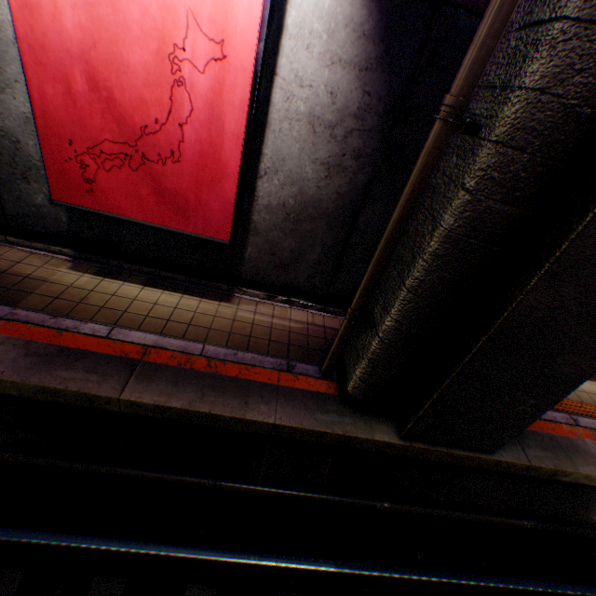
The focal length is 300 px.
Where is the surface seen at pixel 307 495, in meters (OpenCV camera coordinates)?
(0.14, 2.87, 4.32)

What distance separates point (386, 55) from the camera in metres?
3.92

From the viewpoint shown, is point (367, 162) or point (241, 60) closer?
point (241, 60)

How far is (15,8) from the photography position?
3.21m

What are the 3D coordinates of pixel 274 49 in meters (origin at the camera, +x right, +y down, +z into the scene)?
(-0.31, -3.25, 3.90)

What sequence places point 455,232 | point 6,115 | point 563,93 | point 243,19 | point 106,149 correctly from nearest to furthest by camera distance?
1. point 563,93
2. point 455,232
3. point 243,19
4. point 106,149
5. point 6,115

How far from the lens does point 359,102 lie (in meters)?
4.23

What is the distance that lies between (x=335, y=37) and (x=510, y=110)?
8.50 feet

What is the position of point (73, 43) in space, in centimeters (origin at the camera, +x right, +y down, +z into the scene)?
(-254, -288, 337)

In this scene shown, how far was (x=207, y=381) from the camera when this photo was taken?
4262mm

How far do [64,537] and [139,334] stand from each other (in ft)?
8.03

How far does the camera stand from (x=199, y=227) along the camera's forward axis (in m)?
4.64

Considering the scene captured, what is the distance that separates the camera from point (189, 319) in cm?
511

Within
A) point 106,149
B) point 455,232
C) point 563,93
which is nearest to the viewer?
point 563,93

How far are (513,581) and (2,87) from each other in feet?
32.2

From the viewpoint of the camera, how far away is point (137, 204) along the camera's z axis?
444cm

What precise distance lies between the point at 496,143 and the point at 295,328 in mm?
4028

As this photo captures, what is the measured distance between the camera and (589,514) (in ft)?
17.0

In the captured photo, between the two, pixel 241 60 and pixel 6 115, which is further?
pixel 6 115

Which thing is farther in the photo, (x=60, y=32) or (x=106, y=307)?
(x=106, y=307)

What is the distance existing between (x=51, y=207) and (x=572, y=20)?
272 inches

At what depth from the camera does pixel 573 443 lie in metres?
5.14

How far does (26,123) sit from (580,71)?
6.58 metres
